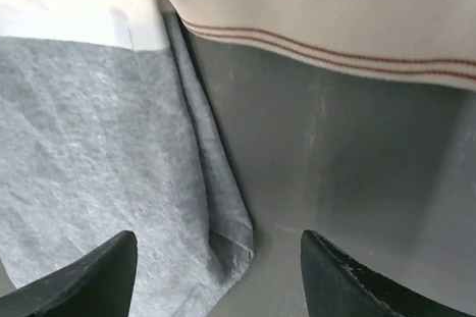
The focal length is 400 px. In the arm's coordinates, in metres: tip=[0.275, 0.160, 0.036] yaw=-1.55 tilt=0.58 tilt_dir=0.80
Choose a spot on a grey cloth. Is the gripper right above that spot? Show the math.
Grey cloth: pixel (87, 143)
Going straight down, the gripper lands at: (242, 210)
Error right in the picture ≈ -0.080 m
Error up in the picture ≈ 0.017 m
Picture right, in the arm's axes = (cos(yaw), sin(yaw)) = (cos(-1.55), sin(-1.55)) = (0.021, -1.000)
Picture up, in the arm's axes = (-sin(yaw), cos(yaw)) = (1.000, 0.021)
Move = error right × picture right + error up × picture up = -0.080 × (0.021, -1.000) + 0.017 × (1.000, 0.021) = (0.015, 0.080) m
Goal = tip + move = (0.275, 0.160) + (0.015, 0.080) = (0.290, 0.240) m
Length of the move = √(0.015² + 0.080²) = 0.081 m
Lined up (within 0.02 m)? 0.081 ≥ 0.02, so no
